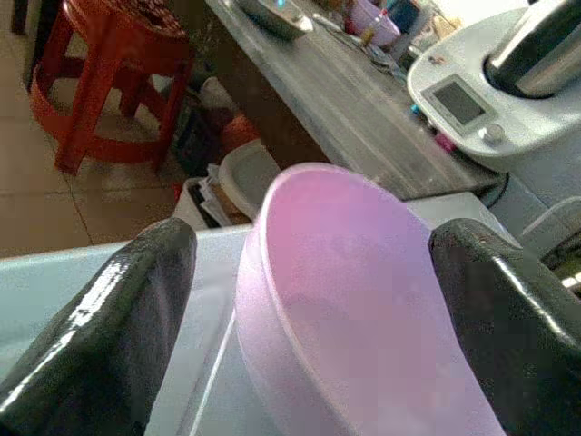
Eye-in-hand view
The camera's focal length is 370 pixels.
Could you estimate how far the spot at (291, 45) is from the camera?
20.9 in
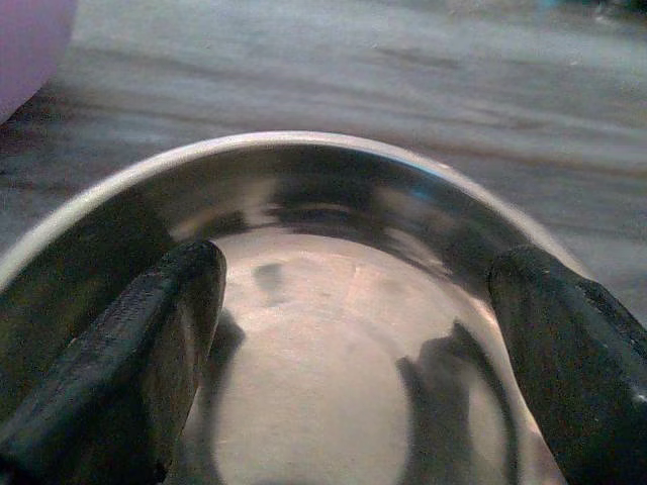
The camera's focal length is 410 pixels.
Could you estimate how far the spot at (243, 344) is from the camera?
4.3 in
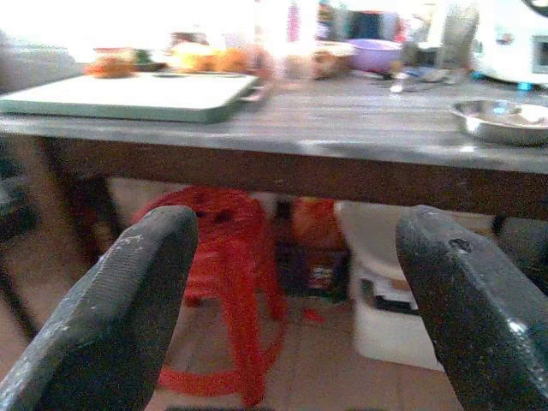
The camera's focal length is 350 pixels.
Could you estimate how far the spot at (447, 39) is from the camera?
36.4 in
